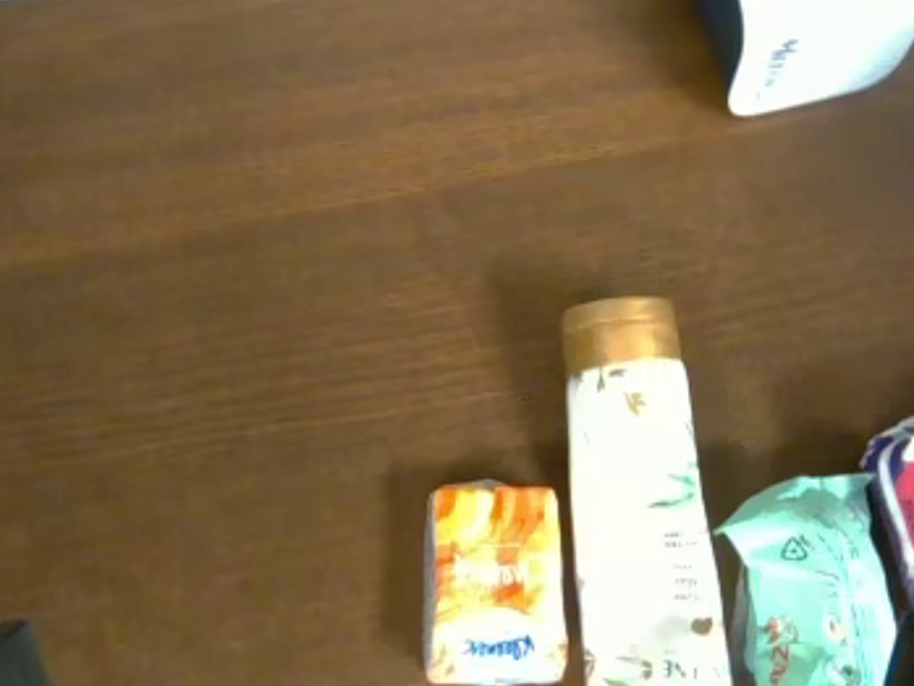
A gripper closing on the small orange packet at x=498, y=637 needs an opening of about 5.4 cm.
The overall length of the small orange packet at x=498, y=637 works out to 7.9 cm.
Looking through the camera, the teal packet at x=813, y=608 is about 31.4 cm away.
